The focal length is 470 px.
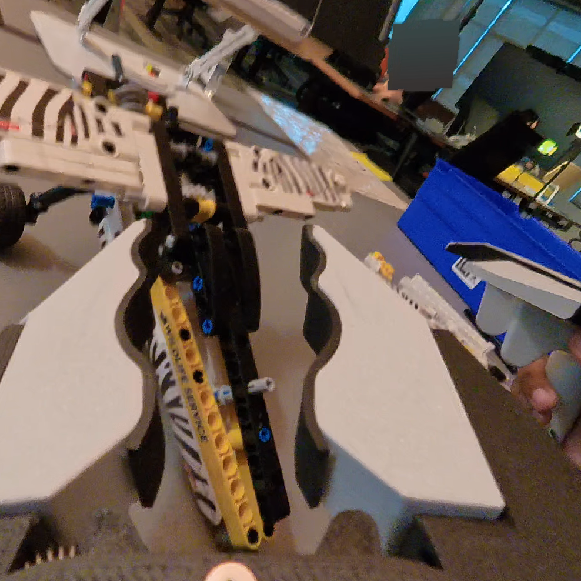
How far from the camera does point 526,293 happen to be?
0.983 feet

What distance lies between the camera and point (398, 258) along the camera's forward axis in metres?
0.574

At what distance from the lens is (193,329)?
6.87 inches

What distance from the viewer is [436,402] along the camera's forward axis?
81 millimetres

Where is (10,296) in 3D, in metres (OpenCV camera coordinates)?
(-0.124, 0.003, 0.195)

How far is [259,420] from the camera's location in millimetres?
169

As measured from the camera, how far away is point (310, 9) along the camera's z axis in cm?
48.7

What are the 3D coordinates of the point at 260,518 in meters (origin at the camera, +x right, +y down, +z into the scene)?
(-0.011, 0.077, 0.164)

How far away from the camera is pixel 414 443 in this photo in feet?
0.243

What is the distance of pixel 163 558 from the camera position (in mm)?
53

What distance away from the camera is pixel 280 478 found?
0.548 ft

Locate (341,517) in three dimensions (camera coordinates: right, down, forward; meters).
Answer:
(0.006, 0.029, 0.063)
